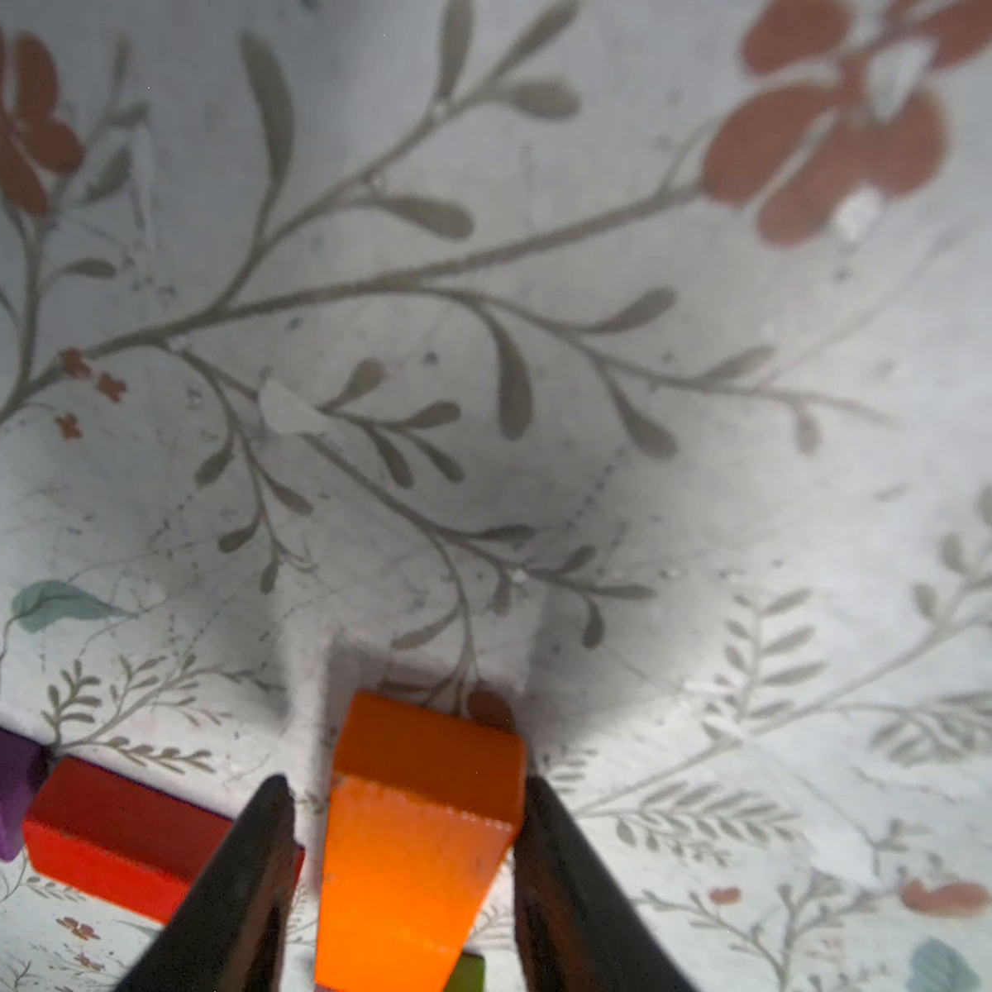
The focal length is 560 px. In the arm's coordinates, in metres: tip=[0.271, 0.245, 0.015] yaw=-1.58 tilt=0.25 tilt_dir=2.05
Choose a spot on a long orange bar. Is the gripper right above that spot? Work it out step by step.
Long orange bar: at (428, 773)
Going straight down, the gripper lands at: (417, 803)
Gap right in the image: about 0.003 m
Gap up in the image: about 0.014 m
Image right, in the arm's axes = (cos(yaw), sin(yaw)) = (cos(-1.58), sin(-1.58)) = (-0.009, -1.000)
Image up, in the arm's axes = (-sin(yaw), cos(yaw)) = (1.000, -0.009)
Move = gap right * image right + gap up * image up = 0.003 * (-0.009, -1.000) + 0.014 * (1.000, -0.009) = (0.014, -0.003) m
New position = tip + move = (0.271, 0.245) + (0.014, -0.003) = (0.285, 0.242) m
Distance to move = sqrt(0.014^2 + (-0.003)^2) = 0.014 m
Lined up (within 0.02 m)? 0.014 < 0.02, so yes
